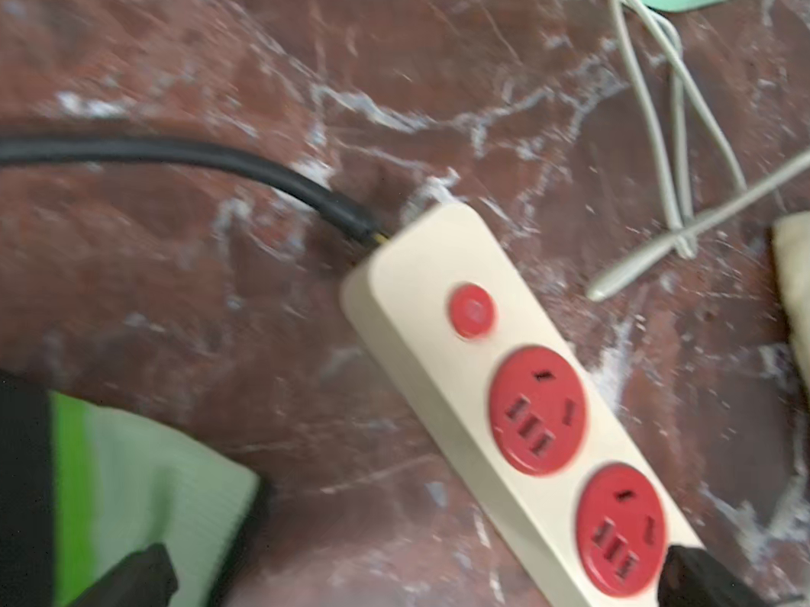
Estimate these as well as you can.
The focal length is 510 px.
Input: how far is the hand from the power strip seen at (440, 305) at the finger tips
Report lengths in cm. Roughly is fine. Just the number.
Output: 7
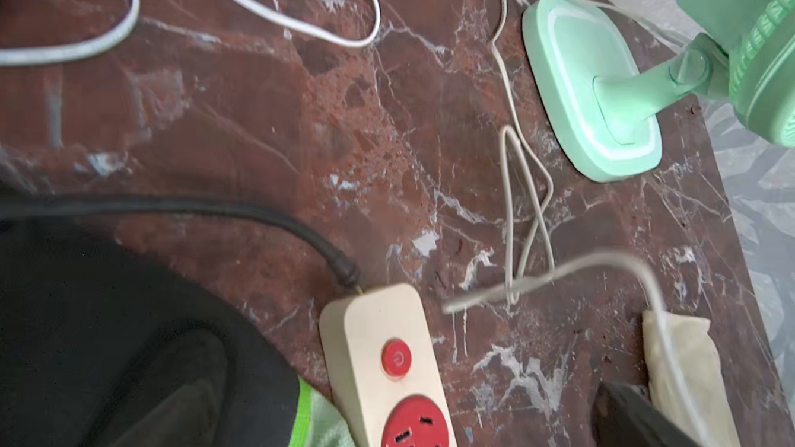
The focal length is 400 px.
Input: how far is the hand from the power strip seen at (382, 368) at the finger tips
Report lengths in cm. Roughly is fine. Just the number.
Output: 10
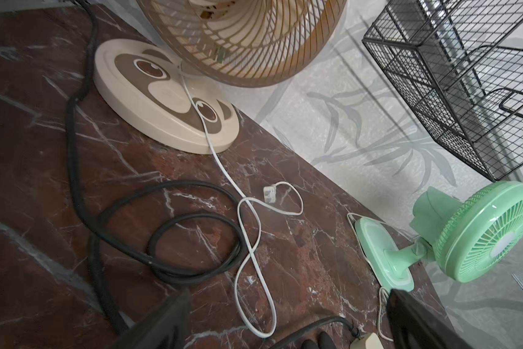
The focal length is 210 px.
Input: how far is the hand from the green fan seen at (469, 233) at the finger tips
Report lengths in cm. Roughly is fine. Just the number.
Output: 42
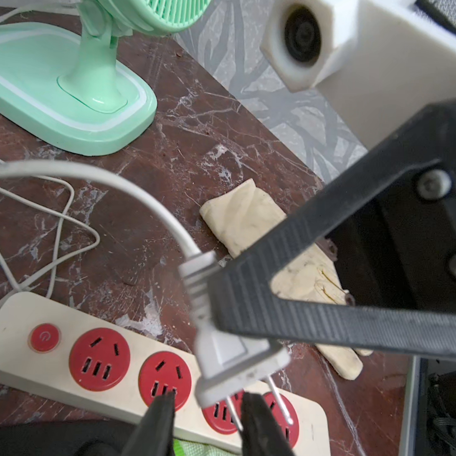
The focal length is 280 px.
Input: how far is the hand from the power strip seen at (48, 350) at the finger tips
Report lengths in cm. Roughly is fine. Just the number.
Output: 12
